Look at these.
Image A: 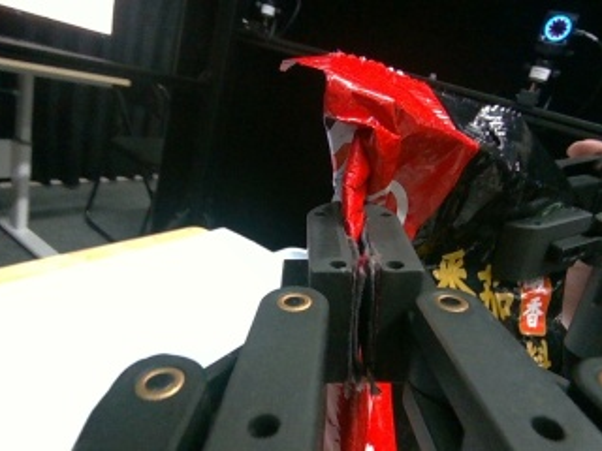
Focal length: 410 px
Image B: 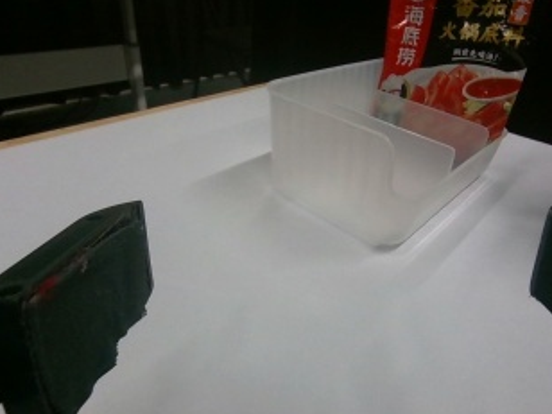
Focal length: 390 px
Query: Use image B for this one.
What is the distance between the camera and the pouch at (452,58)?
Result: About 14.4 inches
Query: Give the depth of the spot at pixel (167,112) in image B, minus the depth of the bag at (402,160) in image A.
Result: 14.7 inches
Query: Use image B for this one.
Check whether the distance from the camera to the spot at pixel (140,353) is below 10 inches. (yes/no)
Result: Yes
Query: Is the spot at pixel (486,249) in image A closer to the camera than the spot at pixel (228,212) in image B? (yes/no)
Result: Yes
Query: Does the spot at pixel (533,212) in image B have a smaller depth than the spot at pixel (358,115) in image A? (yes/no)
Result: No
